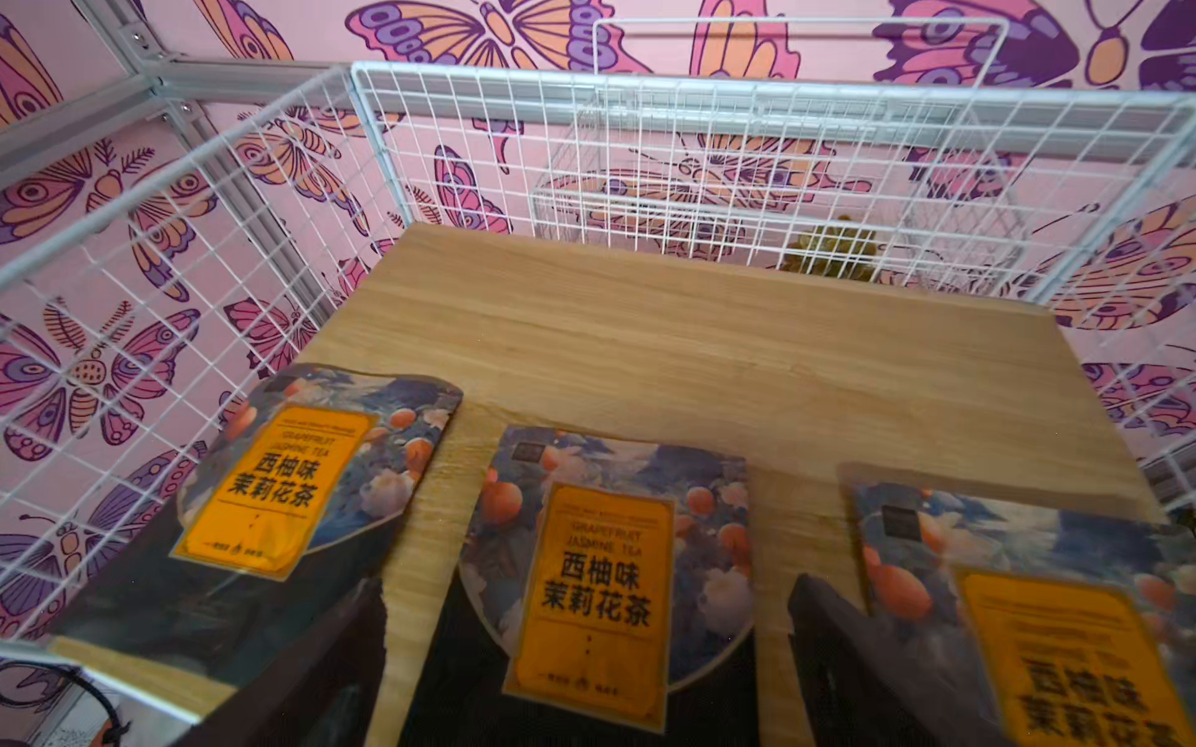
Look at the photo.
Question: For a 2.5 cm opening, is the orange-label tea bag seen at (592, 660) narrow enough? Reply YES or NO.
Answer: NO.

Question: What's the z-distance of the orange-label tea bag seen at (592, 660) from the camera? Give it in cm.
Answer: Estimated at 10.1 cm.

